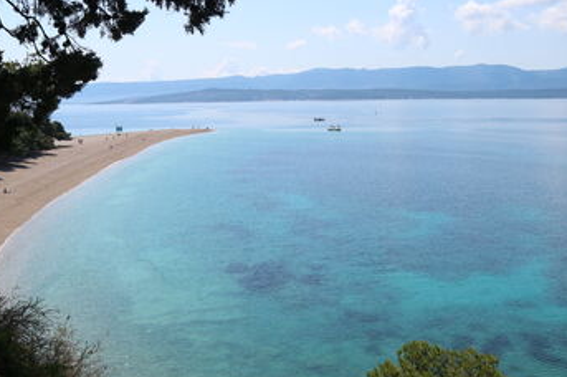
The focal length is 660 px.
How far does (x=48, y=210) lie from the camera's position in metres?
55.6

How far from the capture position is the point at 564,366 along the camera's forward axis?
23920mm

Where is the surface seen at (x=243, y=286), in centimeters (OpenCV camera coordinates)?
(-211, 534, 3566)

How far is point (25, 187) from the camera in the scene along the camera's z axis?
62458 mm

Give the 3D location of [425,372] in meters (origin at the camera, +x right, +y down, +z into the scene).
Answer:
(2.71, 3.51, 12.31)

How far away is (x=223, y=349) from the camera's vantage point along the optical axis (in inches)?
1050

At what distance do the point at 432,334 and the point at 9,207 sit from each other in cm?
3777

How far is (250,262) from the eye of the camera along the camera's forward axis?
40.8 m

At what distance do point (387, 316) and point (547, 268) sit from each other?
1278cm

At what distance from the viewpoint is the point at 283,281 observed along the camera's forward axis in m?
36.3

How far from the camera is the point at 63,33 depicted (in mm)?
10538

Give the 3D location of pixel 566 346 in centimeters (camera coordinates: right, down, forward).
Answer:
(1146, 640, 2600)

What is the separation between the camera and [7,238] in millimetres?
43776

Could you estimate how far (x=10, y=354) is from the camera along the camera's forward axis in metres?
10.9
